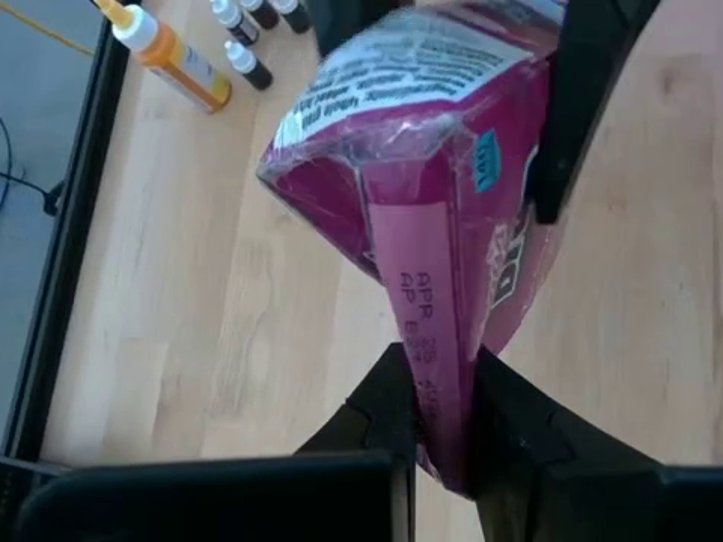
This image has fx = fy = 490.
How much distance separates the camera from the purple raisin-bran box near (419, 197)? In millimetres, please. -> I'd estimate 59 mm.
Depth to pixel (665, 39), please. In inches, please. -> About 11.8 in.
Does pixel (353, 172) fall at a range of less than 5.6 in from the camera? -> Yes
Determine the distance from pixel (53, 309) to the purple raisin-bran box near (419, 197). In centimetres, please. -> ~45.8 cm
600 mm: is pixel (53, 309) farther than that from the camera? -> No
